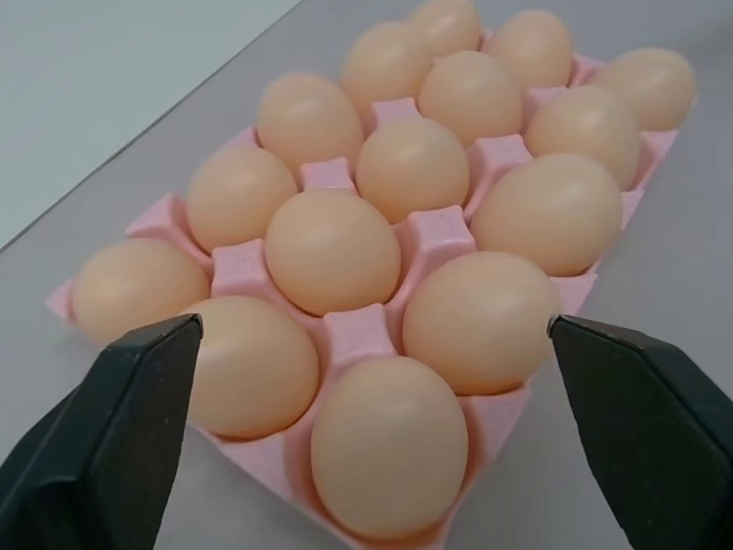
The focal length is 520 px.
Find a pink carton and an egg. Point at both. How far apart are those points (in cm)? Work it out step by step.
Pink carton: at (348, 337), depth ≈ 14.2 cm
Egg: at (389, 432), depth ≈ 11.4 cm
Gap across the image ≈ 2.1 cm
Depth gap = 14.2 - 11.4 = 2.8 cm
Straight-line distance = √(gap across the image² + depth gap²) = √(2.1² + 2.8²) = 3.5 cm
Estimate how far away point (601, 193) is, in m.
0.151
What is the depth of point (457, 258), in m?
0.148
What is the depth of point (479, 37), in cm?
23.1
